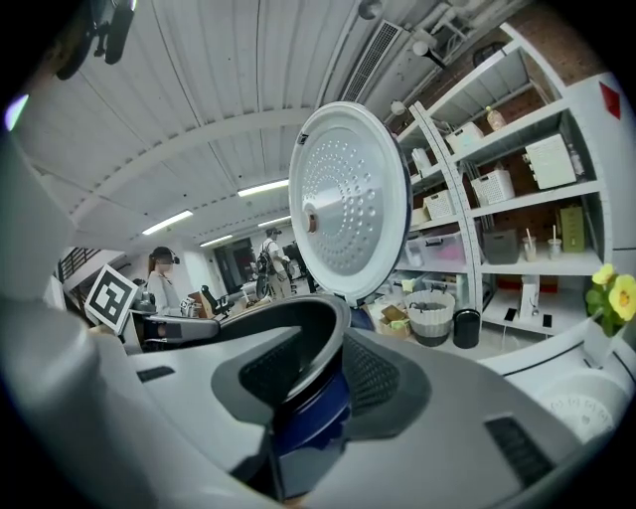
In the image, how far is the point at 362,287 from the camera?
176 millimetres

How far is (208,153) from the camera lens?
1580mm

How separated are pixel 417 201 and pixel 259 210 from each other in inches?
168.44

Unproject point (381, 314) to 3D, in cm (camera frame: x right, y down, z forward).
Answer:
(67.9, 67.3, 158.0)

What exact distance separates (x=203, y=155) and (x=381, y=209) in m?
2.630

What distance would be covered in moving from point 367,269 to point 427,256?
4.615 ft

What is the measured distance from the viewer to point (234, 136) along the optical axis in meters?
1.520

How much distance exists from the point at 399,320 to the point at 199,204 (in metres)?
4.134

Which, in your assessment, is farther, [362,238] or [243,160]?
[243,160]

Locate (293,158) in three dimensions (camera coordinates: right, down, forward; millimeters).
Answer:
(-51, -180, 248)

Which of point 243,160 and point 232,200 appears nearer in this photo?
point 243,160

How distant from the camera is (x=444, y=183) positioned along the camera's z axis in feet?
4.316

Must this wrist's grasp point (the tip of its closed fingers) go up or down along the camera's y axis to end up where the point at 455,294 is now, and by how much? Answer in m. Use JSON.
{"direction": "down", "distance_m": 0.292}

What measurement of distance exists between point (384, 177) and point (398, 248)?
65 millimetres

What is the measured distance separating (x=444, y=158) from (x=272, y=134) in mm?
2122

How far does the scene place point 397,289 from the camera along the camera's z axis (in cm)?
169.8

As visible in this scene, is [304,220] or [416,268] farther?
[416,268]

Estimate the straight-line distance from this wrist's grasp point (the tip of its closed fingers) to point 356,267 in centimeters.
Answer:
11.2

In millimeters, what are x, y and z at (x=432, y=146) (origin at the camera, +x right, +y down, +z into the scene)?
(853, -836, 840)

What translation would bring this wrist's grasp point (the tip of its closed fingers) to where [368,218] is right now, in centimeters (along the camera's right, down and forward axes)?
(5.8, -9.4, 5.2)

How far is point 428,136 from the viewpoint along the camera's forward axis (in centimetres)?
82.8

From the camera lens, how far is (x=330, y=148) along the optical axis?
176 millimetres

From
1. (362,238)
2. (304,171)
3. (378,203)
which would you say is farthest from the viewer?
(304,171)

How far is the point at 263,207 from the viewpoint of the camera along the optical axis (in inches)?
170.54

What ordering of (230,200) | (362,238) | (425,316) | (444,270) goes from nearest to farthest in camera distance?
(362,238)
(425,316)
(444,270)
(230,200)

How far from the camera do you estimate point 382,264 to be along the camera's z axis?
0.467 ft

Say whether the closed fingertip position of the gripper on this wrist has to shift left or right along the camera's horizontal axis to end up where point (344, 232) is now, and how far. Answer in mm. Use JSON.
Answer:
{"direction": "right", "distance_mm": 39}
